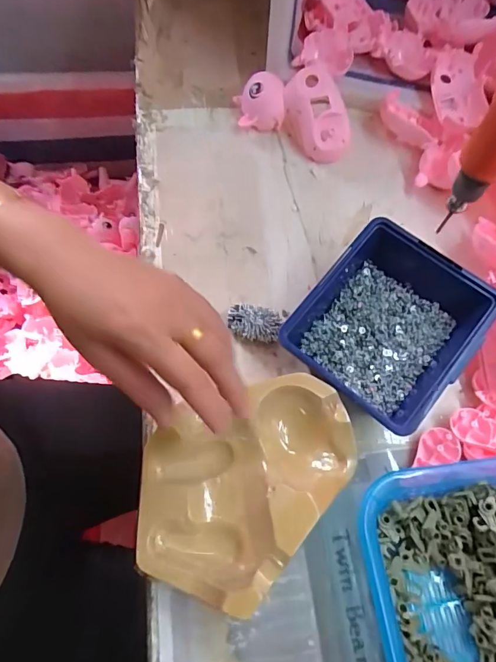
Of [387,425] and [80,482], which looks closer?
[387,425]

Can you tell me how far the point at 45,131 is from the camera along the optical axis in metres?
1.065

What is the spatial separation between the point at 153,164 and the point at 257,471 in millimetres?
392

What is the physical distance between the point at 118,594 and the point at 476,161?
0.562 metres

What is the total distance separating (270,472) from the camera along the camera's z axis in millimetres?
356

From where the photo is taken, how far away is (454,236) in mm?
507

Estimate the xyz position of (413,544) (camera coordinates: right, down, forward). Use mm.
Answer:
(138, 178, 351)

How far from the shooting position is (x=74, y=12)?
947 mm

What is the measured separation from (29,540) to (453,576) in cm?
46.2

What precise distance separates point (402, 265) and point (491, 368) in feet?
0.432

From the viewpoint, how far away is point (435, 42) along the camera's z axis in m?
0.592

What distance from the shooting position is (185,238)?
0.484 metres

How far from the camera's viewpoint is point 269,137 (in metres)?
0.562

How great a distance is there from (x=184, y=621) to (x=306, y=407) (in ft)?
0.636

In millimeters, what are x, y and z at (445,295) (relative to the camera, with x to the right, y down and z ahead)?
(196, -35, 414)

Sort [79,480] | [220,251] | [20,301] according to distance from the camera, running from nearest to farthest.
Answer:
1. [220,251]
2. [79,480]
3. [20,301]

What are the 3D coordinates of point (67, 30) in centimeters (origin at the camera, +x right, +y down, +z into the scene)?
(-43.4, -72.4, 101.0)

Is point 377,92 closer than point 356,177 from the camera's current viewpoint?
No

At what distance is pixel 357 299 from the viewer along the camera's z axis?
0.434m

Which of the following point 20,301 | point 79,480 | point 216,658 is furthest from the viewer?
point 20,301

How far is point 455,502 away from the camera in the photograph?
35.1cm

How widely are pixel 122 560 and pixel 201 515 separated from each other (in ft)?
0.809
